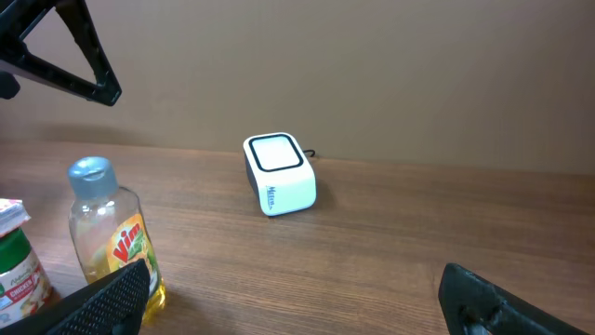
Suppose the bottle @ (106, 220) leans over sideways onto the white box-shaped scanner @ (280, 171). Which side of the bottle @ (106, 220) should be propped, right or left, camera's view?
Right.
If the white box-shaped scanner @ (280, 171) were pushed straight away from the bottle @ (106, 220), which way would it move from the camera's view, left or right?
Right.
